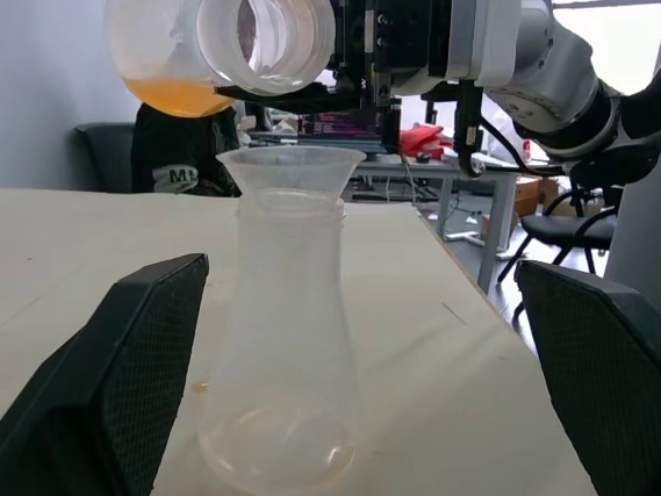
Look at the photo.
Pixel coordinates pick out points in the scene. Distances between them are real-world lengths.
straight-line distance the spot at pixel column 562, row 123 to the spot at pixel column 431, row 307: 170 millimeters.
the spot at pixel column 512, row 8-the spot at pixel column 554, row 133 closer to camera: The spot at pixel column 512, row 8.
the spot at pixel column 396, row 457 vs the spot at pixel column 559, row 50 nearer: The spot at pixel column 396, row 457.
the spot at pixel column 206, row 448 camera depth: 209 millimeters.
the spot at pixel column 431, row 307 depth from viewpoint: 381 millimeters.
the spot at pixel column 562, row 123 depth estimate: 323 millimeters.
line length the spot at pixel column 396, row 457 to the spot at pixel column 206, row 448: 88 millimeters.
